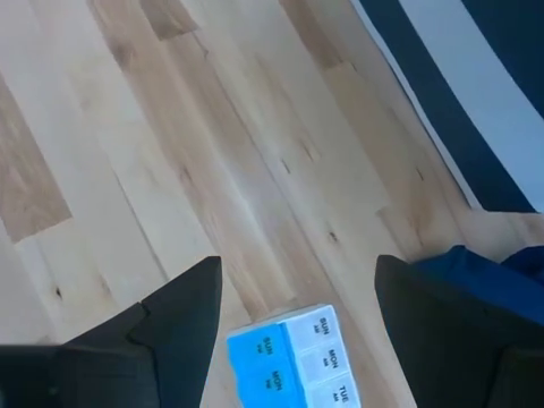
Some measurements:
**Compute the depth of the spot at pixel column 372, row 311 in camera coordinates. In m, please.**
About 0.340 m.

**If I drew a straight line from the spot at pixel column 515, row 143 to the light blue pill organizer at column 290, row 357, how long would it be? In m, please.**
About 0.237 m.

**How far apart, point to point, are the spot at pixel column 358, row 279 and the spot at pixel column 316, row 282? In m, please.**
About 0.041 m.

**More than 0.5 m between the camera and the light blue pill organizer at column 290, row 357?**
Nope.

